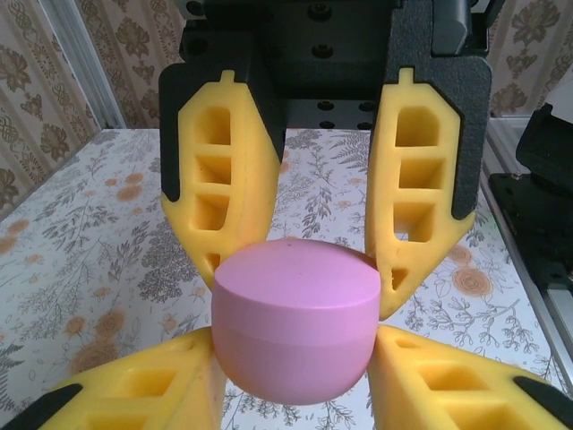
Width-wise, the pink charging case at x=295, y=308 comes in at four centimetres.
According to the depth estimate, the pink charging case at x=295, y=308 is seven centimetres from the camera.
